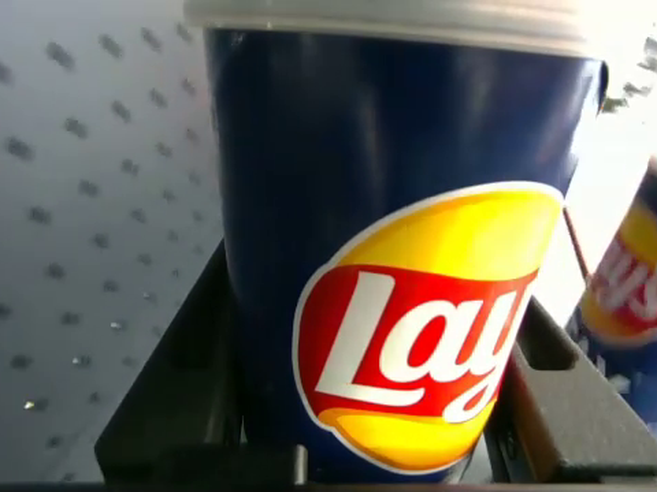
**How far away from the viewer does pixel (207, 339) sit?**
about 0.082 meters

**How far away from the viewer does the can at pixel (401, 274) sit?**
about 0.059 meters

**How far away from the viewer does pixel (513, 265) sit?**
about 0.063 meters

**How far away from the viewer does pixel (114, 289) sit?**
about 0.233 meters

